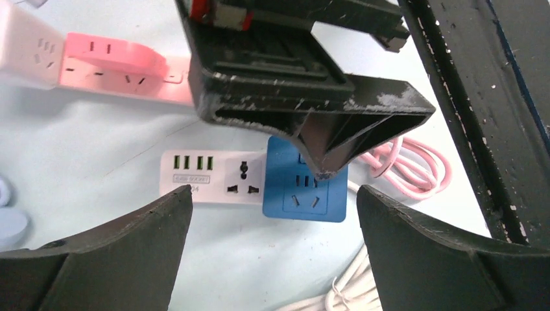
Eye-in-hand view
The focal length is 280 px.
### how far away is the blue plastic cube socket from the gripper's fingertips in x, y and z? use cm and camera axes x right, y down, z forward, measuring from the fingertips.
(1.8, 1.1, 4.8)

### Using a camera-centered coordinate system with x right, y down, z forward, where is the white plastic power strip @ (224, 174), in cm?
(-4.9, 1.8, 26.1)

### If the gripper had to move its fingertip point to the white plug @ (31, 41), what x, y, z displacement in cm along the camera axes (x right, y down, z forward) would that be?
(-20.0, -11.3, 7.8)

